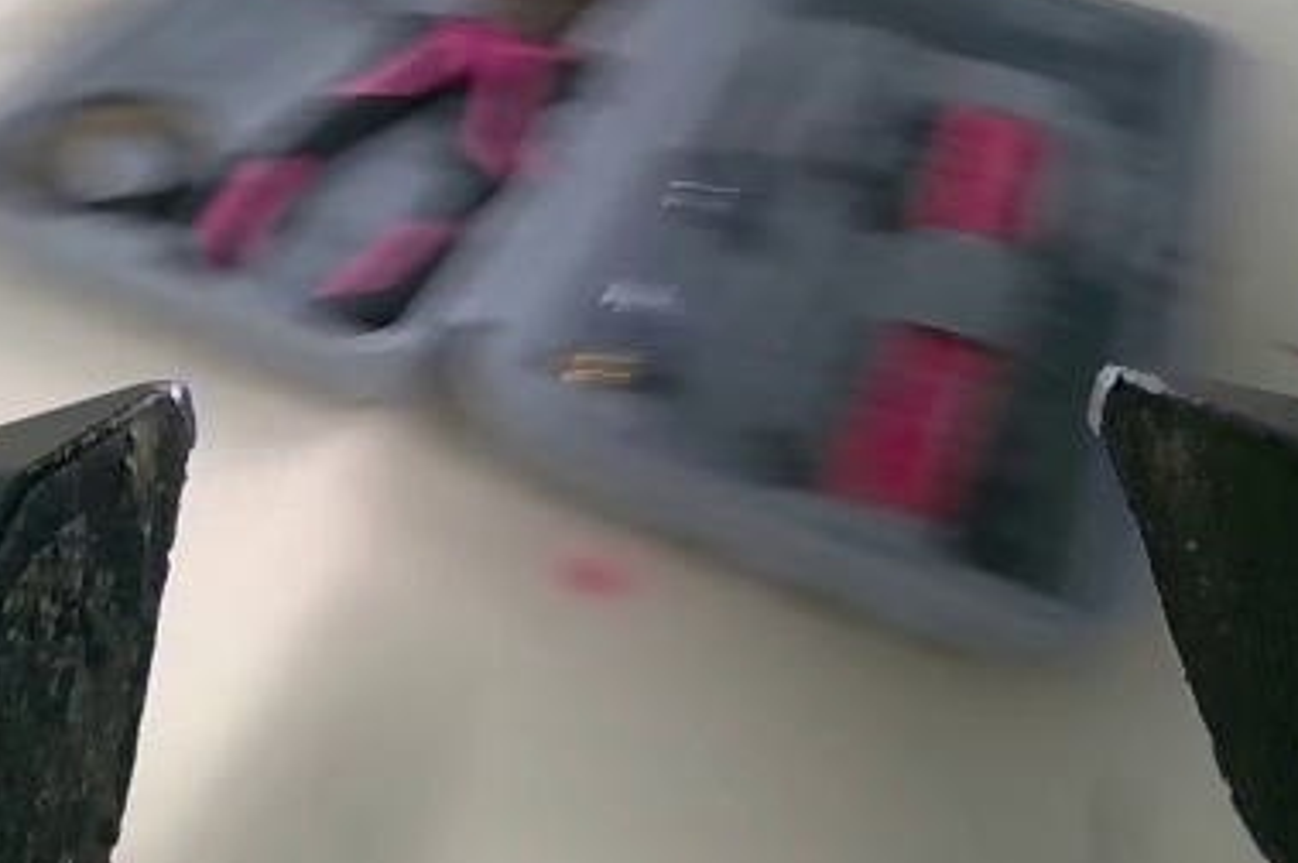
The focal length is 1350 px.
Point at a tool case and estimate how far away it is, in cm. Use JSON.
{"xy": [837, 224], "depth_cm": 27.5}
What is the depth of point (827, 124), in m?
0.30
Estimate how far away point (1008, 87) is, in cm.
31.3
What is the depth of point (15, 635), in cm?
6.9
